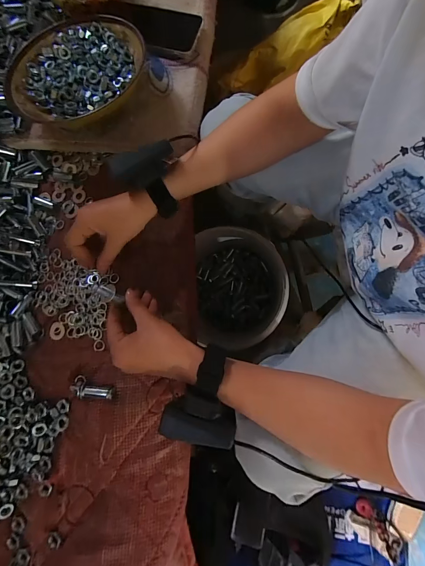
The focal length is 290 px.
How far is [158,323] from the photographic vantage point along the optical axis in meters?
0.331

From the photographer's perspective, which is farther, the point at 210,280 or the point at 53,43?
the point at 210,280

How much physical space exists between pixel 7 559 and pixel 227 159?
0.518 metres

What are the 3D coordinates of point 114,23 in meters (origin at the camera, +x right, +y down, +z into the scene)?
(-0.138, -0.368, 0.357)

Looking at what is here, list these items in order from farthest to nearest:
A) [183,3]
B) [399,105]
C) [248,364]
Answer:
[183,3] > [248,364] > [399,105]

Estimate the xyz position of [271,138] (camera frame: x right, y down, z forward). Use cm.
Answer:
(6.6, -16.5, 30.7)

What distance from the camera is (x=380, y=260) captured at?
30.7cm

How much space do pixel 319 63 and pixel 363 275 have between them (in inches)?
8.97

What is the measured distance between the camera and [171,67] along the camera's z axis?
0.396 metres

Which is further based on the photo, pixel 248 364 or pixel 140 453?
pixel 140 453

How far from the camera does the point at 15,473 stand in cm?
38.7

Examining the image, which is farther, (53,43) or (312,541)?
(312,541)

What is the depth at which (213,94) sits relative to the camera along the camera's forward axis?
680 millimetres

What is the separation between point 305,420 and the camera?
0.297m

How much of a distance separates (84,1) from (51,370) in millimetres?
540

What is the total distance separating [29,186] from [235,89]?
0.549 meters

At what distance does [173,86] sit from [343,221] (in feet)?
1.028

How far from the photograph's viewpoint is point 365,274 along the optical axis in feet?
1.103

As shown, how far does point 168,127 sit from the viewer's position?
387mm

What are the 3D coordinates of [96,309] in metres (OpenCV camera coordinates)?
(-0.154, 0.029, 0.395)

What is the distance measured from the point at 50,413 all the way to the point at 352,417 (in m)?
0.345

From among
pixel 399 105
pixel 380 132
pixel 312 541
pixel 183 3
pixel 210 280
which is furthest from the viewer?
pixel 210 280

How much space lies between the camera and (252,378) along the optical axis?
0.319 metres
